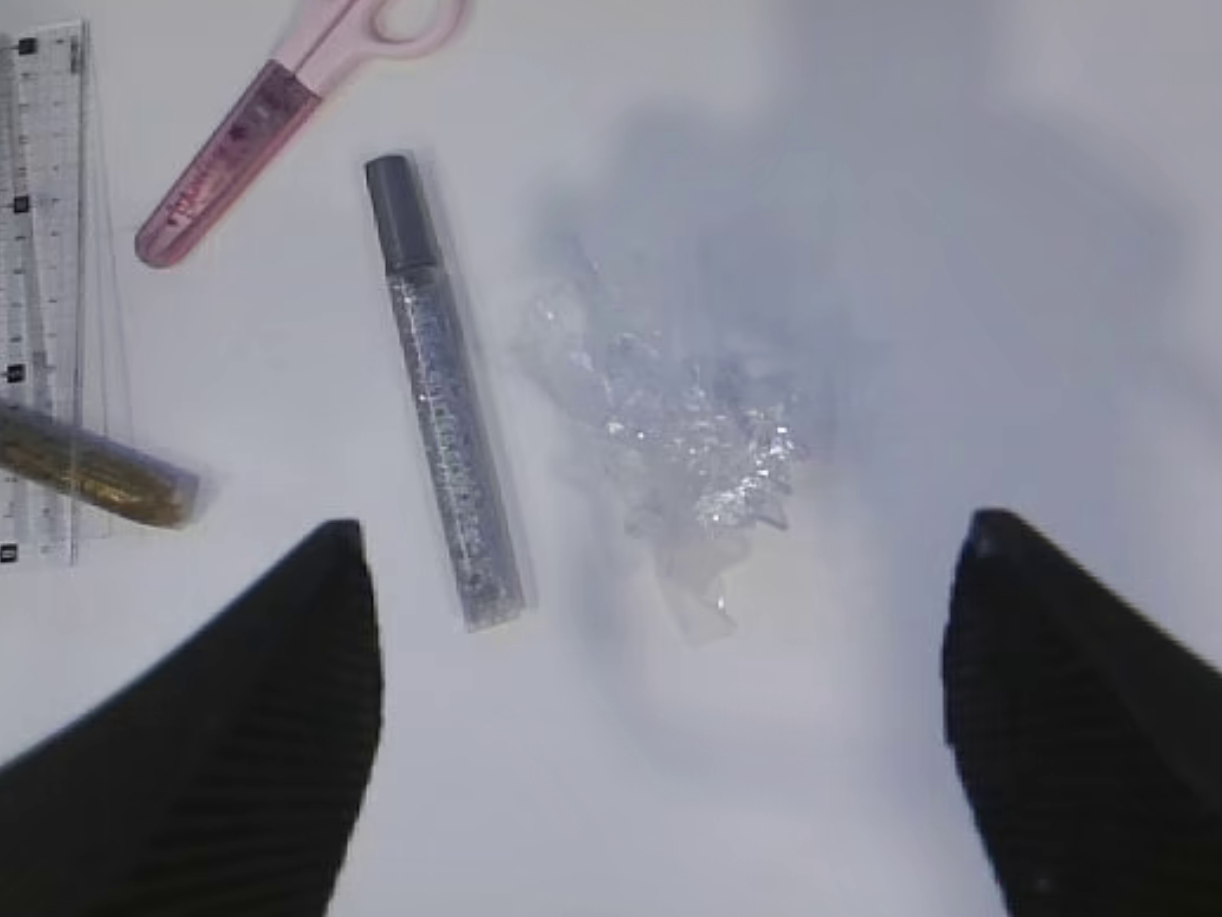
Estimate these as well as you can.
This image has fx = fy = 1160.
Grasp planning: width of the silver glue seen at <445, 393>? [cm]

1.7 cm

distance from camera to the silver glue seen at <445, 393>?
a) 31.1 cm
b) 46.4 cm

a

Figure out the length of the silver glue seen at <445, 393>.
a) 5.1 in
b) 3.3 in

a

